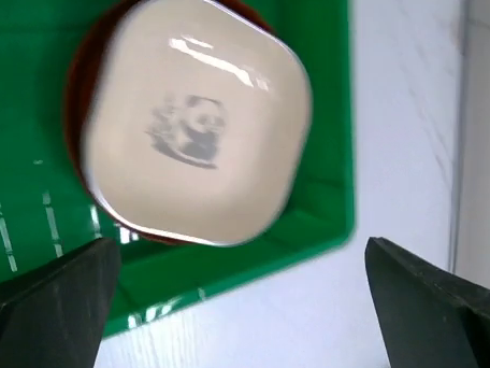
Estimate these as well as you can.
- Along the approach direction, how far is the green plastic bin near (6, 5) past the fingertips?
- Still 15.0cm.
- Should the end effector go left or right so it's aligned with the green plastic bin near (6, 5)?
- From what I can see, left.
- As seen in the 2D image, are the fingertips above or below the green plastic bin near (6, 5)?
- In the 2D image, the fingertips are below the green plastic bin near (6, 5).
